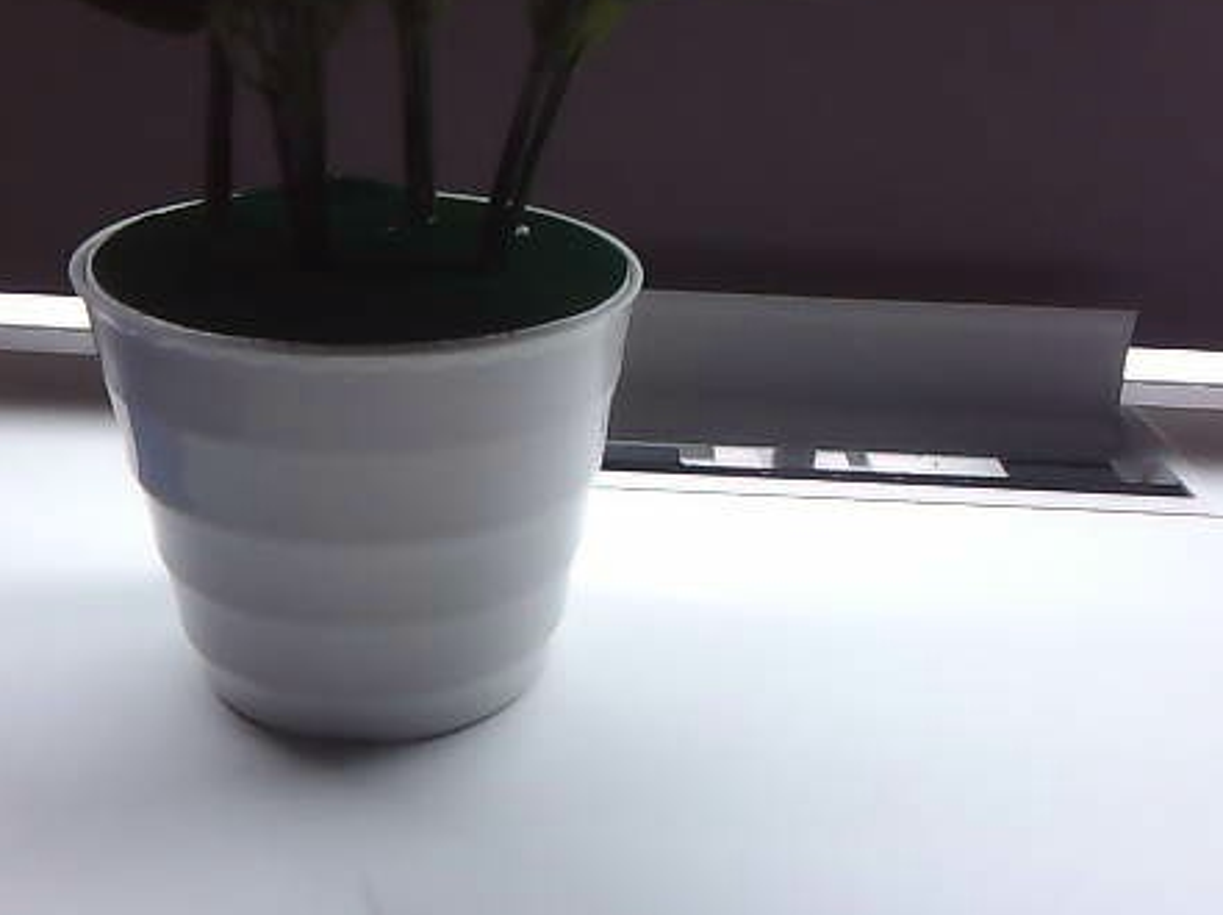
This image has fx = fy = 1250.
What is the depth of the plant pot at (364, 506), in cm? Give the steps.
True size ≈ 12.5 cm
Edge pixels: (137, 469), (589, 480)
Size in the image = sqrt((589 - 137)^2 + (480 - 469)^2) = 452 px
Depth = focal length * true size / size in the image = 1250 * 12.5 / 452 = 34.6 cm
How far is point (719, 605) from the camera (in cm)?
45.7
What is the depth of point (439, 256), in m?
0.385
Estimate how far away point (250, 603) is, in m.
0.348
